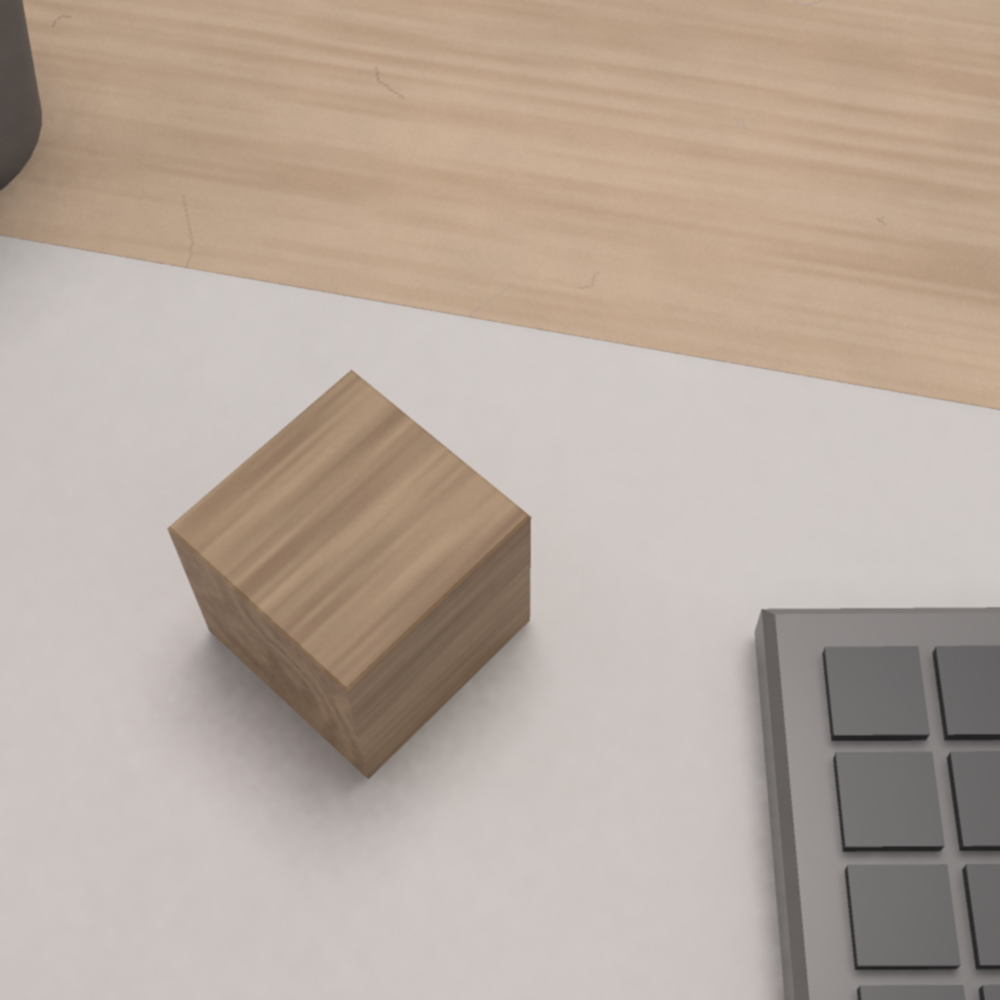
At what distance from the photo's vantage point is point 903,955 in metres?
0.258

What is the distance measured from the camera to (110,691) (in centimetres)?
29.9

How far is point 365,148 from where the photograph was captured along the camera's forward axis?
358mm

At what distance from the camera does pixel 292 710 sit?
297 millimetres

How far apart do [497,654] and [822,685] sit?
5.9 cm

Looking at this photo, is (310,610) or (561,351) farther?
(561,351)

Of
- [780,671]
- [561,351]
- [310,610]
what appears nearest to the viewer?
[310,610]

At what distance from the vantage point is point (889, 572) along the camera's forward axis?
309mm

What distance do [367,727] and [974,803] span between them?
10.0cm

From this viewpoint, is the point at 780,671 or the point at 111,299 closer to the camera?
the point at 780,671

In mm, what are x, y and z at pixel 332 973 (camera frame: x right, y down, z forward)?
(-28, 79, 275)

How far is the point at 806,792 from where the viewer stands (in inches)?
10.79

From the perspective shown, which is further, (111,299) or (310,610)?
(111,299)

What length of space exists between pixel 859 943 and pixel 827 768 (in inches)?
1.18

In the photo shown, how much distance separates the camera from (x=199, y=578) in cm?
27.7

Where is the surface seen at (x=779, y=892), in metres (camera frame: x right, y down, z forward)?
(0.046, 0.065, 0.274)

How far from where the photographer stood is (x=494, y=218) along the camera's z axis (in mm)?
349

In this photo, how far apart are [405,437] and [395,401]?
0.054m

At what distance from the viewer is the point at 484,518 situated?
0.268m

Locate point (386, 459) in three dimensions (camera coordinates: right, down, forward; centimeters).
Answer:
(-1.9, -0.7, 27.3)

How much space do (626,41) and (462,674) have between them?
0.160m

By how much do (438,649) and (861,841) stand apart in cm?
7.5

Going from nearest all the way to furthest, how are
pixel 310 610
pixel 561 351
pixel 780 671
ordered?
pixel 310 610
pixel 780 671
pixel 561 351
